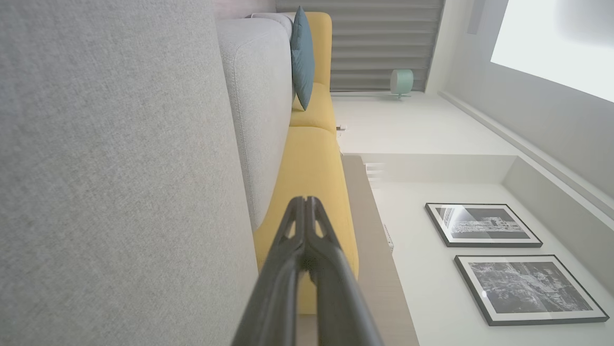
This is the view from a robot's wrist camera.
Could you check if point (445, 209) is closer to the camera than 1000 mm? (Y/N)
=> N
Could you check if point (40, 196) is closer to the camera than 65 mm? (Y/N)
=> N
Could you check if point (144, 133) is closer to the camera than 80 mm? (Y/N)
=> N
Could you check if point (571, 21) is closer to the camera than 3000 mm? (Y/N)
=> Y
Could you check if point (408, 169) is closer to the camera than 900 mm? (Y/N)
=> N
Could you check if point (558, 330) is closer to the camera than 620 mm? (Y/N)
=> N
